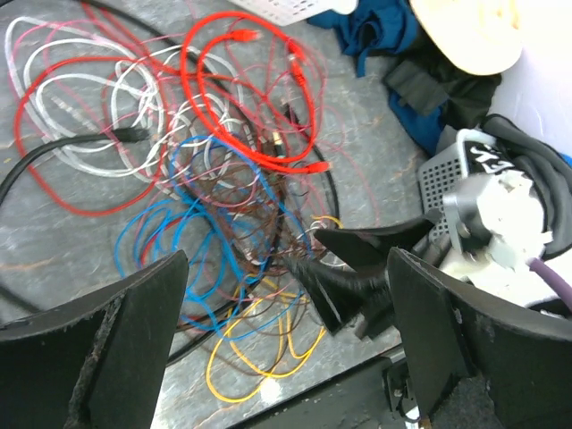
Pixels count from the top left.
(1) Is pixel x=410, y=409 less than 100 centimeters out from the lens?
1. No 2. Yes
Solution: 2. Yes
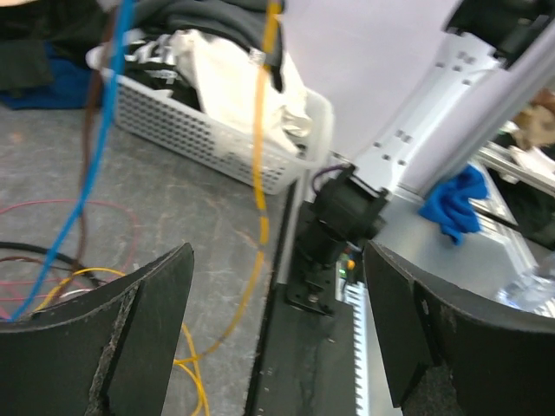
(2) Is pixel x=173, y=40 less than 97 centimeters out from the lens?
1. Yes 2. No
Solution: 1. Yes
